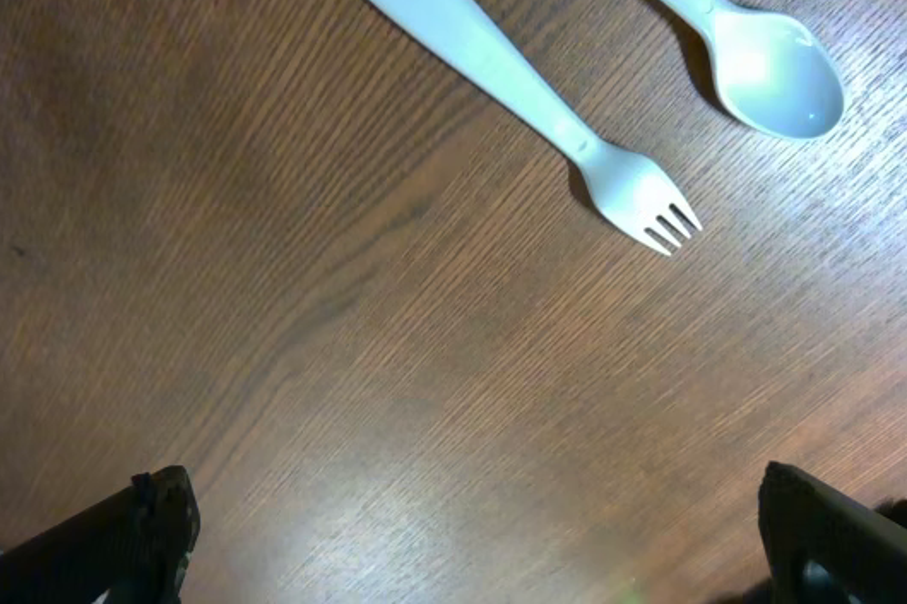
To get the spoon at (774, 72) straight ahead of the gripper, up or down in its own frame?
up

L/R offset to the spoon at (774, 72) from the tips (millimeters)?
right: 104mm

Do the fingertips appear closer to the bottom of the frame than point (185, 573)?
no

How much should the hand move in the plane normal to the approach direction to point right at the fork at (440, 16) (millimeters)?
left: 8mm, then up: 79mm

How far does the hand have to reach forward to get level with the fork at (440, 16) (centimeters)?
12.6cm

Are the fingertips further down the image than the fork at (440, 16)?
yes

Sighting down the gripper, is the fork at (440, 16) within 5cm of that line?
no

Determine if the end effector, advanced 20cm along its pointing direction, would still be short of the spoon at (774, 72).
no

